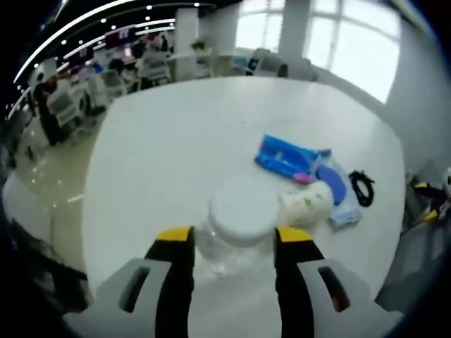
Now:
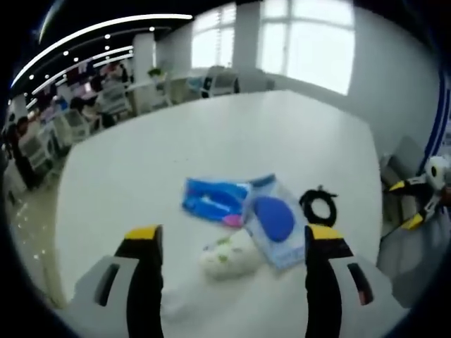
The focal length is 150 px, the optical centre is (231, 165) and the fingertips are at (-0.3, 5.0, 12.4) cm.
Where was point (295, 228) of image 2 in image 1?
[346, 197]
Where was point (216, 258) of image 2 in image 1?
[302, 201]
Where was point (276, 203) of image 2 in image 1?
[333, 173]
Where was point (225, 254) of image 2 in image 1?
[309, 198]
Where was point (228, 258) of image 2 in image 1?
[311, 202]
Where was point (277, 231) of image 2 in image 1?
[336, 194]
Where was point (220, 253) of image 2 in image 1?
[305, 197]
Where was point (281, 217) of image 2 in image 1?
[337, 184]
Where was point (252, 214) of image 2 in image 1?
[315, 177]
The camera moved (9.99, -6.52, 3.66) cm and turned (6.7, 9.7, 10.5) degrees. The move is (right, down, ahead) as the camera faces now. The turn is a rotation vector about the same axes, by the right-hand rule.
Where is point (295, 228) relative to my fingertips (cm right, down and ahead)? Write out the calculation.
Match in image 1: (346, 197)
Lens distortion: too large to triangulate
Estimated depth ~ 26.3 cm
Right of the camera ~ 12.8 cm
Down from the camera ~ 12.7 cm
Offset = (right, down, depth) - fingertips = (12.8, 12.7, 26.3) - (-0.3, 5.0, 12.4) = (13.1, 7.7, 13.9) cm
Would the fingertips close on that exact spot? no
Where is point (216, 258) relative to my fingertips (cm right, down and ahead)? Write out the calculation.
Match in image 1: (302, 201)
Lens distortion: too large to triangulate
Estimated depth ~ 17.1 cm
Right of the camera ~ -2.0 cm
Down from the camera ~ 12.5 cm
Offset = (right, down, depth) - fingertips = (-2.0, 12.5, 17.1) - (-0.3, 5.0, 12.4) = (-1.7, 7.5, 4.7) cm
Would the fingertips close on that exact spot? no
